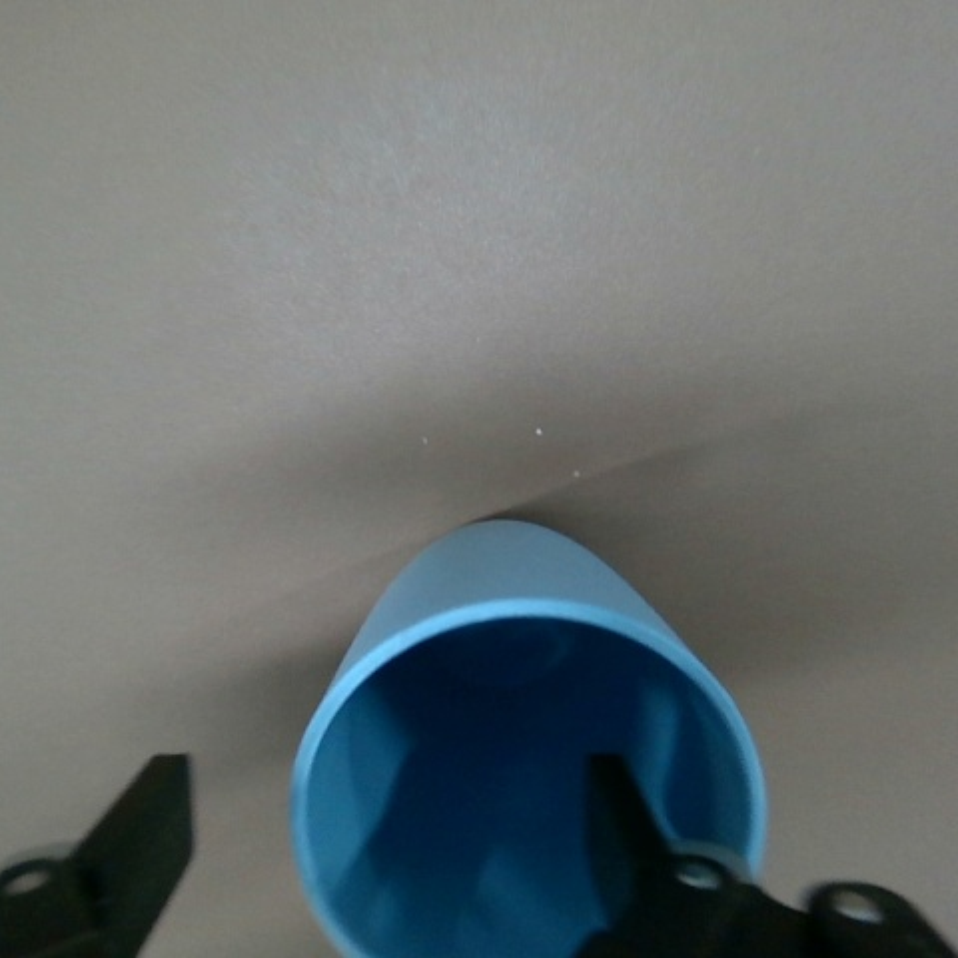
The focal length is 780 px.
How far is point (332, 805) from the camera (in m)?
0.153
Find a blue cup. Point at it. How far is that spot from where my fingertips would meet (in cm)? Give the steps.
Where the fingertips would meet: at (388, 780), depth: about 16.4 cm
Blue cup: at (507, 659), depth: about 23.6 cm
Forward = object depth - fingertip depth = 23.6 - 16.4 = 7.2 cm
Right of the fingertips: about 3.2 cm
Down from the fingertips: about -1.0 cm
Total distance = sqrt(forward^2 + right^2 + down^2) = sqrt(7.2^2 + 3.2^2 + (-1.0)^2) = 7.9 cm
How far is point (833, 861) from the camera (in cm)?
24.7
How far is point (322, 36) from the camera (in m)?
0.202
